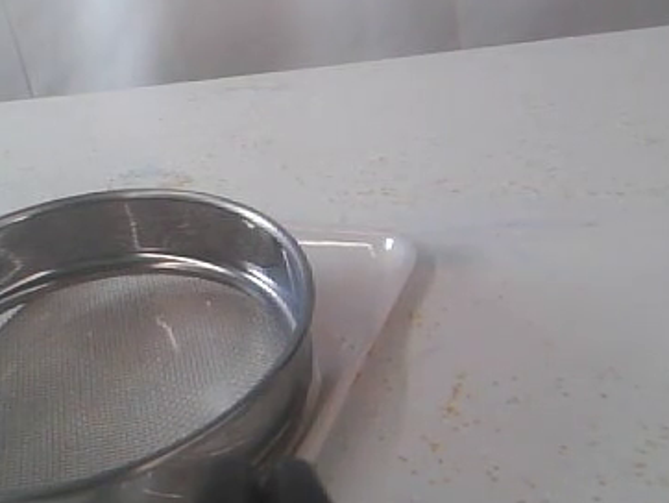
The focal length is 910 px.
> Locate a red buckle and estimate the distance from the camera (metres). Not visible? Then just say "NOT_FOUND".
NOT_FOUND
> Locate the round steel sieve and estimate the distance from the camera (metres). Not visible? Then just say "NOT_FOUND".
column 72, row 367, 0.426 metres
